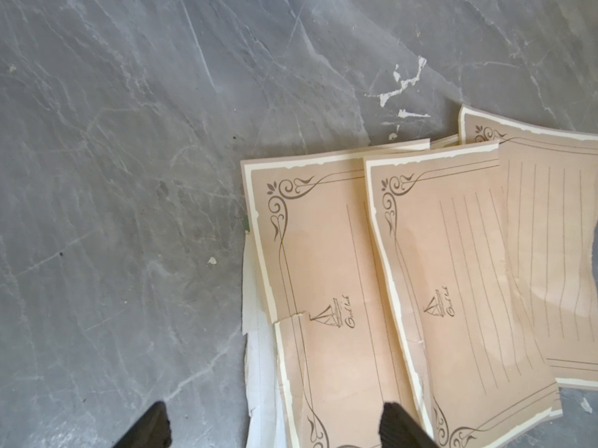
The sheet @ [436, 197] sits 0.17 metres from the gripper's fingertips.
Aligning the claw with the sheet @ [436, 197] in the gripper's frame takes 0.11 metres right and 0.03 metres up.
